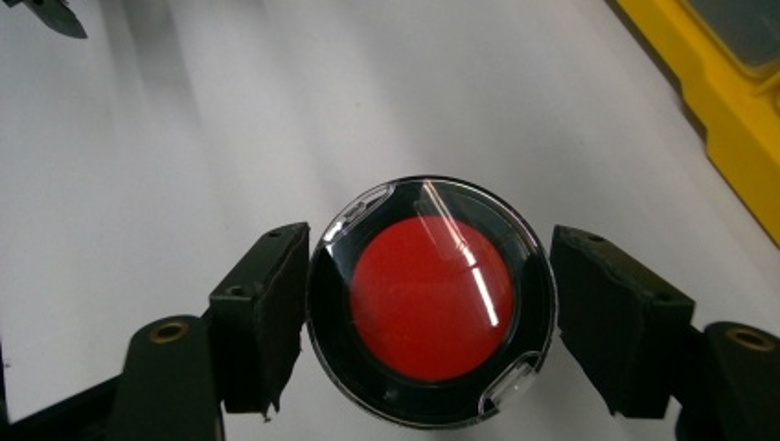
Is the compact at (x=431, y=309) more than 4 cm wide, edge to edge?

Yes

